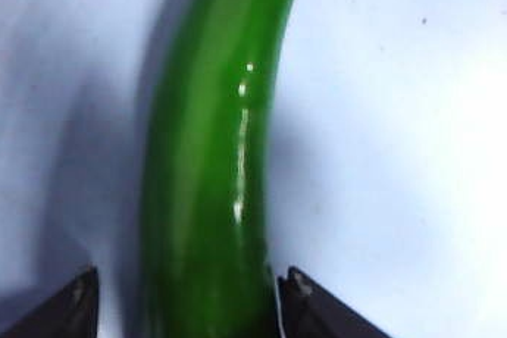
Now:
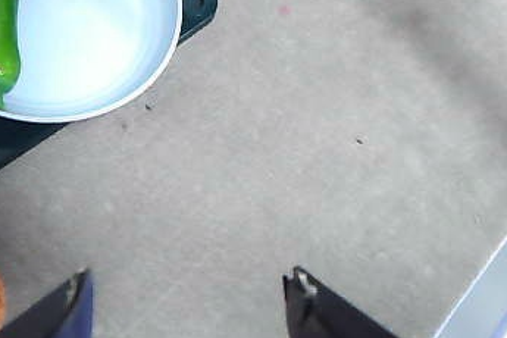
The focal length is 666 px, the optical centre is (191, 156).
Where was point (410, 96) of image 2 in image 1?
out of view
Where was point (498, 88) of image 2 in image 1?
out of view
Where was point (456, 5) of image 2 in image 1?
out of view
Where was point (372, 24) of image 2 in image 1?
out of view
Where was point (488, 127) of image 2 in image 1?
out of view
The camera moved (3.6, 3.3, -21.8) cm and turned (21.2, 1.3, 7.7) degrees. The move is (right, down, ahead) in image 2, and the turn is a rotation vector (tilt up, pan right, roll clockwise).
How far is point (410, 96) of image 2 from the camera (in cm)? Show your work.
In image 1: out of view, so can't triangulate
Depth ≈ 55.0 cm
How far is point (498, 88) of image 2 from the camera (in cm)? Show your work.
In image 1: out of view, so can't triangulate
Depth ≈ 57.3 cm
